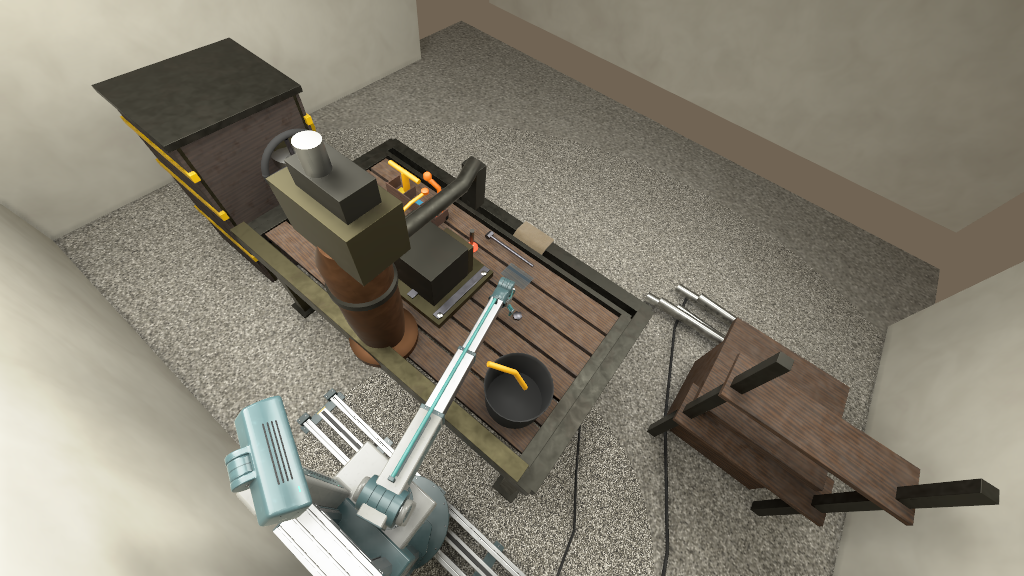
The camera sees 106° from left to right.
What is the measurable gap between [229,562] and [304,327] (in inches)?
70.80

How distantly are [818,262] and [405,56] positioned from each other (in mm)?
4892

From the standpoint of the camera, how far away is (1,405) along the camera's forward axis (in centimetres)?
95.6

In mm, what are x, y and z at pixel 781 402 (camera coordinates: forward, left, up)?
(1809, -1255, -533)

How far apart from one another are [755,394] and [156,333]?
365.8cm

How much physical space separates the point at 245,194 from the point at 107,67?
1.477m

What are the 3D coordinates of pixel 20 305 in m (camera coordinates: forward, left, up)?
(1.521, 1.924, -0.068)

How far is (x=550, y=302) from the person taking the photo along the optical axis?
2.114 metres

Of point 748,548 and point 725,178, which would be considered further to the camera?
point 725,178

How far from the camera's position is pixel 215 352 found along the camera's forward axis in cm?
262.0

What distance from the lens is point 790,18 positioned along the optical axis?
382.7 centimetres

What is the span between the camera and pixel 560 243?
344.5 centimetres

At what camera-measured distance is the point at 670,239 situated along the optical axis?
11.852 feet

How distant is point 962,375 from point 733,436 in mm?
1585

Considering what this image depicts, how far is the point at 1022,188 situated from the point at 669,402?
408.3 centimetres

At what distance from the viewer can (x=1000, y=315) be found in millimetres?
2433

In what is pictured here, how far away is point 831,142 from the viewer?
4264mm

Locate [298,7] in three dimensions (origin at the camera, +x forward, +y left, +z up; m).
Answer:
(3.347, 1.839, 2.416)

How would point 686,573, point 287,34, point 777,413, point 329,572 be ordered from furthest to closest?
point 287,34
point 686,573
point 777,413
point 329,572

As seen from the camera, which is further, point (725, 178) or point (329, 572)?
point (725, 178)

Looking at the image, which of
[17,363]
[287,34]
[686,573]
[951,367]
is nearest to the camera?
[17,363]

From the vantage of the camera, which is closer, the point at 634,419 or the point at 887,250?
the point at 634,419

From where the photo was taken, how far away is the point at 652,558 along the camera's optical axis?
2.265 m
